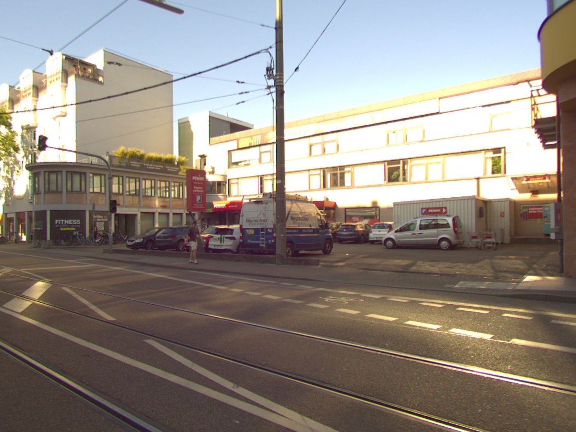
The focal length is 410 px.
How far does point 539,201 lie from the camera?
28.0 meters

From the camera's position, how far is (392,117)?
33477 millimetres

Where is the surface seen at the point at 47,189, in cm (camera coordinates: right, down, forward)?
(-1919, -206, 3048)

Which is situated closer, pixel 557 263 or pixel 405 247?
pixel 557 263

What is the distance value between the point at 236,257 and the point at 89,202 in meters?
23.2

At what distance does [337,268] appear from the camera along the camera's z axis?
1075 centimetres

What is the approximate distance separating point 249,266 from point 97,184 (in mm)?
26335

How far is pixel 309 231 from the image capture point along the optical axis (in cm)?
1893

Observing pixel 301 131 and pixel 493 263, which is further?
pixel 301 131

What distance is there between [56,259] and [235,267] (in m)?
6.49

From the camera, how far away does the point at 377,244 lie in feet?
55.1

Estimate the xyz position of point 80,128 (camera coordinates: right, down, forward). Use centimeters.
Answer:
(-2006, -824, 3741)

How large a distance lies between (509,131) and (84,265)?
2786cm

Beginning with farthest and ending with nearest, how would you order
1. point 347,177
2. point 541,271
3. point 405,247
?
point 347,177
point 405,247
point 541,271

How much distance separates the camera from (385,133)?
33.4 meters

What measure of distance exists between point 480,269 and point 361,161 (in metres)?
25.3

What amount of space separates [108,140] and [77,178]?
9572 millimetres

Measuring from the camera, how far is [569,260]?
1165cm

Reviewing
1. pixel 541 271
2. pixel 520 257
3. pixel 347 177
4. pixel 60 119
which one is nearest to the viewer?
pixel 541 271

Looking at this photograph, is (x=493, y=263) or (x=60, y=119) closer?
(x=493, y=263)

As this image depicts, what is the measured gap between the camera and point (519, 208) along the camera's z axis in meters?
28.5

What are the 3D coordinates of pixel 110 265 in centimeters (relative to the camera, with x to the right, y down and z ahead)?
(-515, 139, 1128)

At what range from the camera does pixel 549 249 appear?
13753 millimetres
